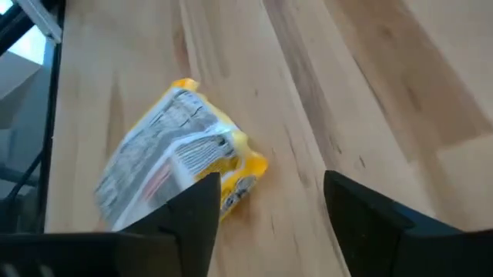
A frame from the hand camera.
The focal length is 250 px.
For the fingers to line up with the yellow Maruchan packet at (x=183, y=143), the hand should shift 6.0 centimeters to the left.
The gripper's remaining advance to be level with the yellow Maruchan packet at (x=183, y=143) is 7.3 centimeters.
